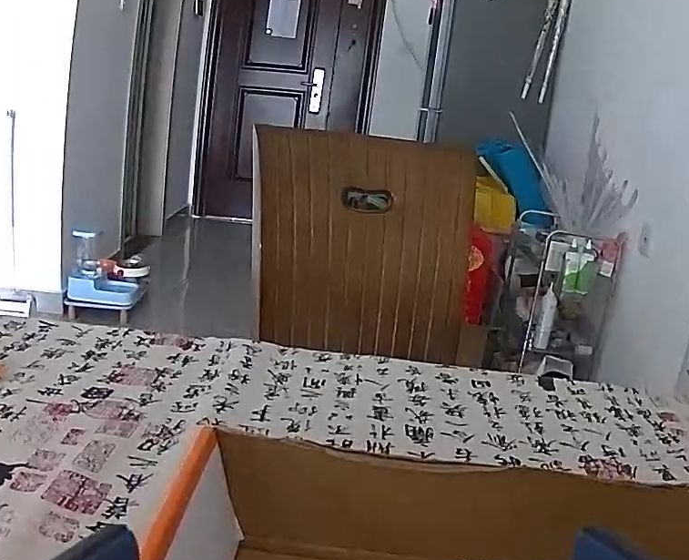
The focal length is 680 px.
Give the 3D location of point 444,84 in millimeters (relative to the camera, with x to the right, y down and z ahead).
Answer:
(429, -861, 2876)

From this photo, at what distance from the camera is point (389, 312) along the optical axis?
1156 millimetres

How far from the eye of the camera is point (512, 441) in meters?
0.49

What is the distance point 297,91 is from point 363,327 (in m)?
3.67

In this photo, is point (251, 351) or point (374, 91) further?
point (374, 91)

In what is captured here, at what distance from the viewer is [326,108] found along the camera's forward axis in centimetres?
456.4

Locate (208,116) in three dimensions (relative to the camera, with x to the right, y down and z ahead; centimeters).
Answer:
(-92.1, -113.3, 451.9)

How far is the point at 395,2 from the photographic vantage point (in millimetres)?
4317

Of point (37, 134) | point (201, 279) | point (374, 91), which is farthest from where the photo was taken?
point (374, 91)

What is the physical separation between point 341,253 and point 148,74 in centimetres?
301.2

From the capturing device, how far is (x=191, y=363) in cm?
55.6

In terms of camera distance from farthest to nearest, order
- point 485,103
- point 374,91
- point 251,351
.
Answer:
point 374,91 > point 485,103 > point 251,351

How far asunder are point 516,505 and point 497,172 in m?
2.46

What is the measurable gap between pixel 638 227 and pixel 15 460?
6.045 ft

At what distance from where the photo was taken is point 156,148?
3.77m

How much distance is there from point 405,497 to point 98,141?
9.463ft

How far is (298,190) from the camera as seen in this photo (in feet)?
3.58

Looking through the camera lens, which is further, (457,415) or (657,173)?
(657,173)

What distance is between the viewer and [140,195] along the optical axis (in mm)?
3715

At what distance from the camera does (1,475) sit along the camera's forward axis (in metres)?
0.36

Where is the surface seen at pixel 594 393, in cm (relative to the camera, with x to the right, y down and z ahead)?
(23.2, 10.2, 59.6)

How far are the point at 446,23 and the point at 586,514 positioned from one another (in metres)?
2.80

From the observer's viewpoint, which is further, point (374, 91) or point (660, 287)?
point (374, 91)
